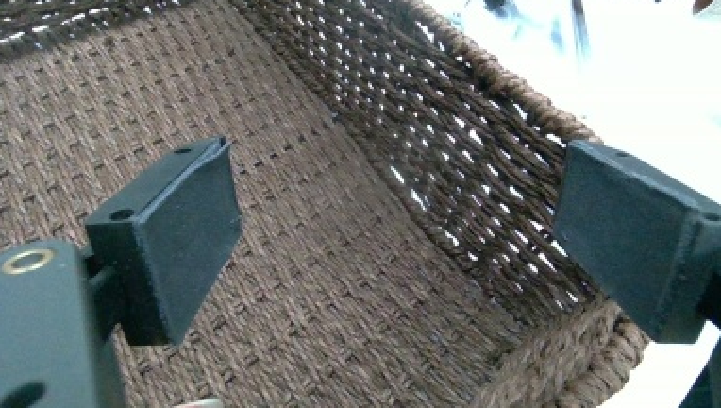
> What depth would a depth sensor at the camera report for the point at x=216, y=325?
I'd say 20.9 centimeters.
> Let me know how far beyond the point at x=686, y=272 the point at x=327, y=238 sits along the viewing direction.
Estimated 17.4 centimeters.
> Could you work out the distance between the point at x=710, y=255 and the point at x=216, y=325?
That's roughly 20.1 centimeters.
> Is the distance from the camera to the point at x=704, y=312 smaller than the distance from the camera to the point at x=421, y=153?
yep
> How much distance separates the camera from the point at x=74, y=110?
27.3 centimeters from the camera.
